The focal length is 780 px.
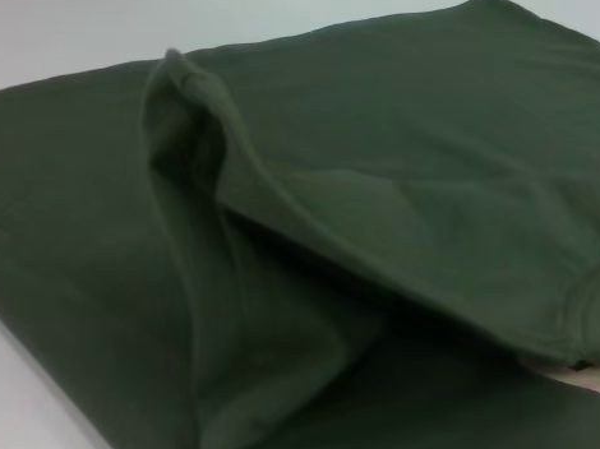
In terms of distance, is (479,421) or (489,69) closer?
(479,421)

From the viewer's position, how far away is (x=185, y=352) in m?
0.28

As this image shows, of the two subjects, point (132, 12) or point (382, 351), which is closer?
point (382, 351)

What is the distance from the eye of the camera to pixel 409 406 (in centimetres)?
26.5

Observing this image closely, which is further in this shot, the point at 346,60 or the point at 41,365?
the point at 346,60

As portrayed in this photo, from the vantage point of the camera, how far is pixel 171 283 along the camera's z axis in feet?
1.05

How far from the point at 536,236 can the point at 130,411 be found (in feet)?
0.65

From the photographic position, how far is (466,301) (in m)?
0.31

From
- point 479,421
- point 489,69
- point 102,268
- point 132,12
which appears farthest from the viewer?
point 132,12

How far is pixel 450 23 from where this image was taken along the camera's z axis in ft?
2.07

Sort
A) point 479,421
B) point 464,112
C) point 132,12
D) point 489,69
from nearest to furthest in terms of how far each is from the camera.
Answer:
point 479,421
point 464,112
point 489,69
point 132,12

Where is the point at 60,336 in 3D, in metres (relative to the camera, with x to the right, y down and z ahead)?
(-0.089, 0.041, 0.290)

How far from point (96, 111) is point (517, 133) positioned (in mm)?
248

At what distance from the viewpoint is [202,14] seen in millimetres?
633

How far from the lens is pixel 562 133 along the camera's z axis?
1.493 ft

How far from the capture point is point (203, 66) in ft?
1.75

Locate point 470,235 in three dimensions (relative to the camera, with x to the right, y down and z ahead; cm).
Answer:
(7.7, 0.5, 35.2)

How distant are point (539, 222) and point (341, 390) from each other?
0.14 m

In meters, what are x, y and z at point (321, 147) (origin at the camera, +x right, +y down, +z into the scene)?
(0.012, -0.043, 0.434)

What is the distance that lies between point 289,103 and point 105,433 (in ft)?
0.91

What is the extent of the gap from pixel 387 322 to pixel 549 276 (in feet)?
0.26

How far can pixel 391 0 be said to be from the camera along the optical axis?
0.69 m

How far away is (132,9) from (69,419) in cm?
45.4
